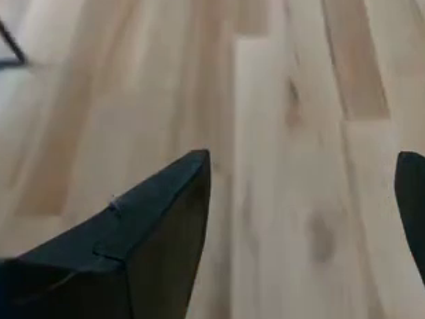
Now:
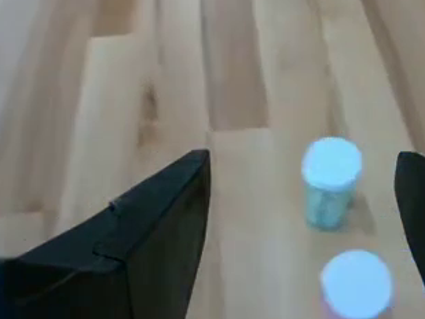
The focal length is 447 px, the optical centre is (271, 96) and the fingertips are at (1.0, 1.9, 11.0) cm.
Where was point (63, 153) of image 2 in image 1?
[230, 130]
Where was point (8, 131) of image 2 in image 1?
[183, 111]
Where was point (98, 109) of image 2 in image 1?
[250, 97]
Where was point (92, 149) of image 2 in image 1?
[252, 128]
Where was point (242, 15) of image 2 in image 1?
[359, 25]
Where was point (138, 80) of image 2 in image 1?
[279, 75]
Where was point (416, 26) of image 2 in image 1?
out of view
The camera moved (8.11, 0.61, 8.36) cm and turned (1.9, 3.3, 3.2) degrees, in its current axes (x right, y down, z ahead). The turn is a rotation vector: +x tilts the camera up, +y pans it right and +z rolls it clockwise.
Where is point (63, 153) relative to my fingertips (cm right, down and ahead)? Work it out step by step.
Match in image 1: (230, 130)
Lens distortion: small
With the camera's turn undone = (230, 130) rotated by (-1.9, -3.3, -3.2) degrees = (206, 148)
Parallax in x = 206 - 63 = 143 px
Pixels from centre = 206 - 271 = -65 px
Depth = (focal length * move right - pixels from centre * move ahead) / parallax = (447 * 8.11 - (-65) * 8.36) / 143 = (3625.17 - (-543.4)) / 143 = 4168.57 / 143 = 29.2 cm
Right of the camera = (x - centre x) * depth / focal length = (63 - 271) * 29.2 / 447 = -13.6 cm
Down from the camera = (y - centre y) * depth / focal length = (153 - 96) * 29.2 / 447 = 3.7 cm
From the fingertips = (right, down, depth) - fingertips = (-13.6, 3.7, 29.2) - (1.0, 1.9, 11.0) = (-14.6, 1.8, 18.2) cm
Between the fingers? no
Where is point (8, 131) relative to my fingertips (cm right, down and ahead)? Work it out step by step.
Match in image 1: (183, 111)
Lens distortion: small
With the camera's turn undone = (183, 111) rotated by (-1.9, -3.3, -3.2) degrees = (157, 132)
Parallax in x = 157 - 8 = 149 px
Pixels from centre = 157 - 271 = -114 px
Depth = (focal length * move right - pixels from centre * move ahead) / parallax = (447 * 8.11 - (-114) * 8.36) / 149 = (3625.17 - (-953.04)) / 149 = 4578.21 / 149 = 30.7 cm
Right of the camera = (x - centre x) * depth / focal length = (8 - 271) * 30.7 / 447 = -18.1 cm
Down from the camera = (y - centre y) * depth / focal length = (131 - 96) * 30.7 / 447 = 2.4 cm
From the fingertips = (right, down, depth) - fingertips = (-18.1, 2.4, 30.7) - (1.0, 1.9, 11.0) = (-19.1, 0.5, 19.7) cm
Between the fingers? no
